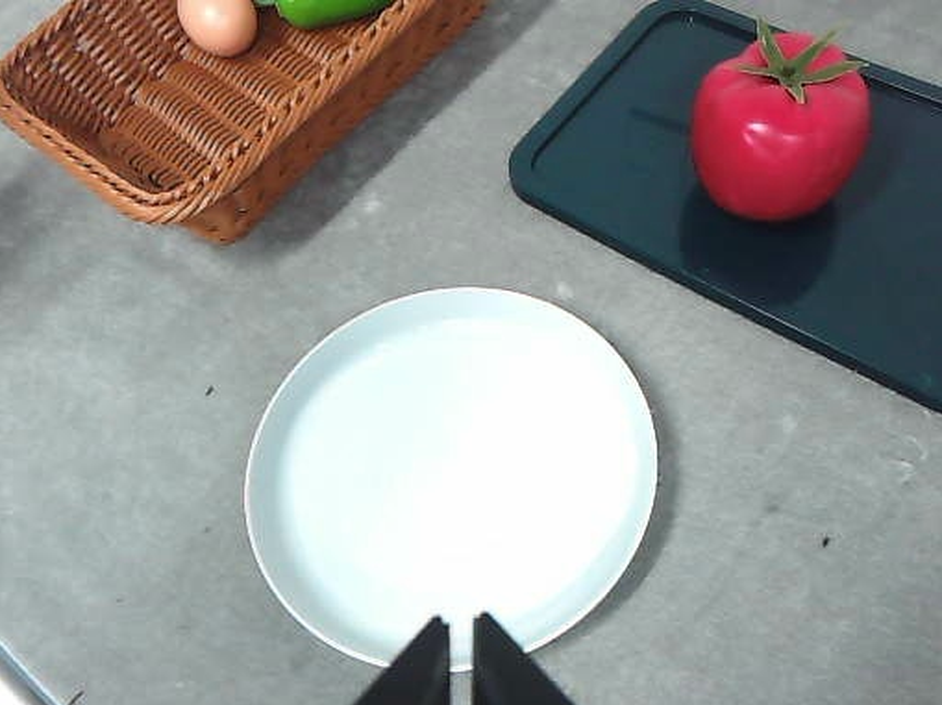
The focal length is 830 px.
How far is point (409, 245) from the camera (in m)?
0.45
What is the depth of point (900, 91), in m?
0.43
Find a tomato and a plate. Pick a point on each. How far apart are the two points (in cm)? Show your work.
Tomato: pixel (778, 126), depth ≈ 35.6 cm
Plate: pixel (454, 474), depth ≈ 38.4 cm
Offset across the image ≈ 20.3 cm
Depth offset = 38.4 − 35.6 = 2.8 cm
Total distance = √(offset across the image² + depth offset²) = √(20.3² + 2.8²) = 20.5 cm
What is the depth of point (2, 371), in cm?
46.7
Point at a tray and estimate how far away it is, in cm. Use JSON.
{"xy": [885, 258], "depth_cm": 39.2}
